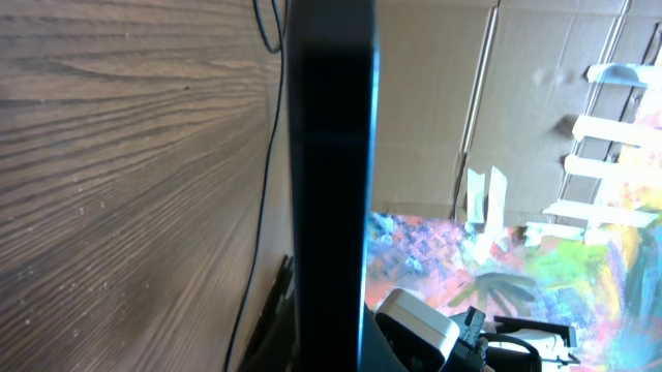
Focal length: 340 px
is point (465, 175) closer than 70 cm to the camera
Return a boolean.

false

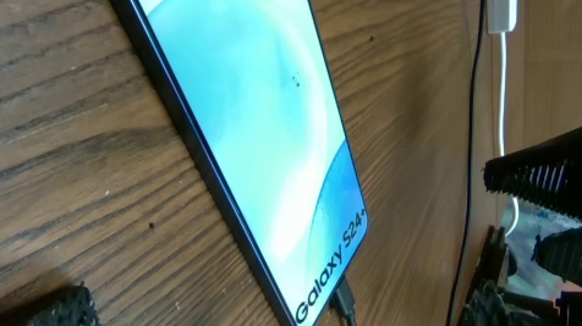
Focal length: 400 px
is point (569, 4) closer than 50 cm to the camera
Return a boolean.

false

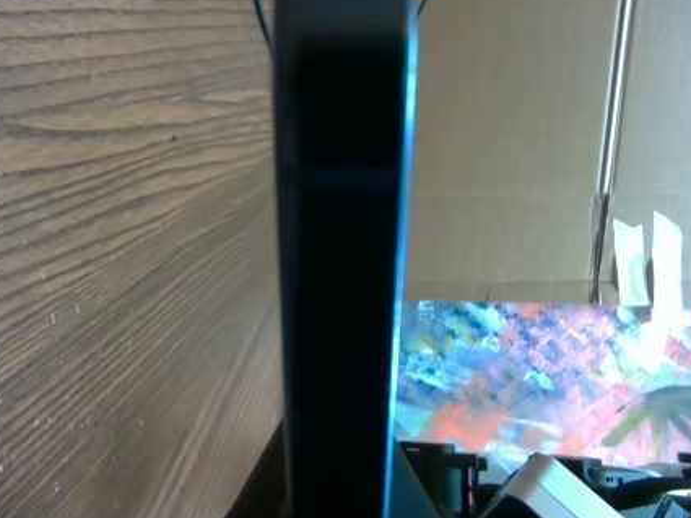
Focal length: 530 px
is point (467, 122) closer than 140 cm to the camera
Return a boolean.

true

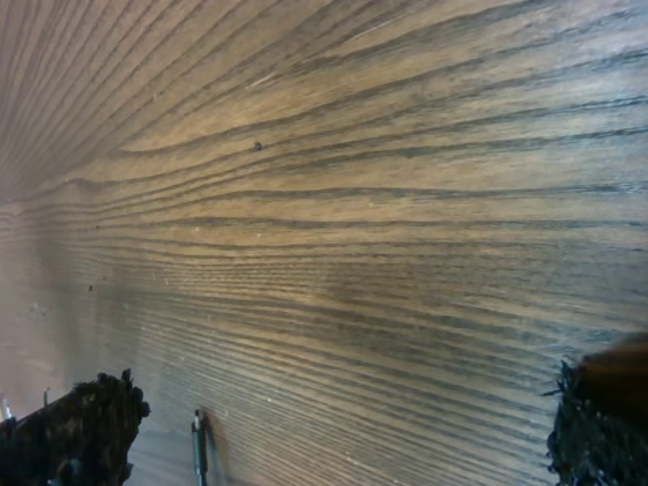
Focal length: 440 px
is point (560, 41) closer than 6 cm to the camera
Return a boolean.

false

